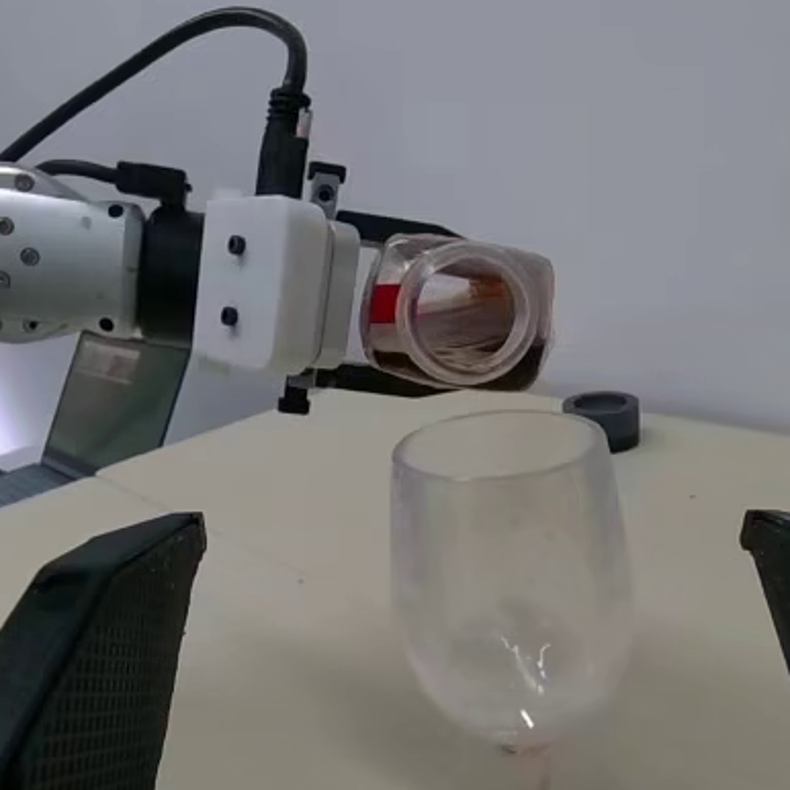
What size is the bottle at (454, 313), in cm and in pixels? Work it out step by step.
True span ~ 6.0 cm
Opposite edges: (363, 299), (549, 329)
Apparent span = sqrt((549 - 363)**2 + (329 - 299)**2) = 188 px
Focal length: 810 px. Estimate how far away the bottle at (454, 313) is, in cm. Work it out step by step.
Depth = focal length * true span / apparent span = 810 * 6.0 / 188 = 25.9 cm
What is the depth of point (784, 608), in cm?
9.5
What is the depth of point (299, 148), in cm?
25.0
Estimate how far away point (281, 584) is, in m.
0.524
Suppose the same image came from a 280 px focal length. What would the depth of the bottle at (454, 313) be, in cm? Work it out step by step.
Depth = focal length * true span / apparent span = 280 * 6.0 / 188 = 8.9 cm
